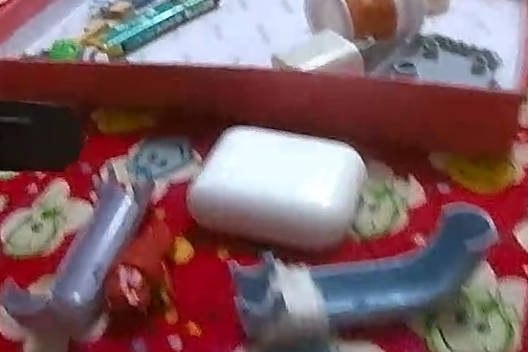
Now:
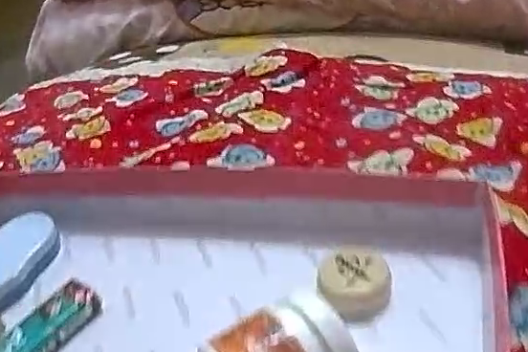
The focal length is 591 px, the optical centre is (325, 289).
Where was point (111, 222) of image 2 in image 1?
out of view
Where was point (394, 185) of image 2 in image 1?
out of view
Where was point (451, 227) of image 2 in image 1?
out of view
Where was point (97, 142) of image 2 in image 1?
out of view
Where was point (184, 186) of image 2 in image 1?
out of view
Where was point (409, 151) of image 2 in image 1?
out of view
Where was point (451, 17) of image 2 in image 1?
out of view
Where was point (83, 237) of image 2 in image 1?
out of view
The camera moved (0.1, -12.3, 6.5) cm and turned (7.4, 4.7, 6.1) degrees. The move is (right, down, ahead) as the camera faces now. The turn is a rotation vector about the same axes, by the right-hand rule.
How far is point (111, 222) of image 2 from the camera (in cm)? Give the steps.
Match in image 1: out of view, so can't triangulate
Estimated depth ≈ 29.7 cm
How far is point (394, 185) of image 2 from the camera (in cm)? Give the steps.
Match in image 1: out of view, so can't triangulate
Estimated depth ≈ 25.9 cm
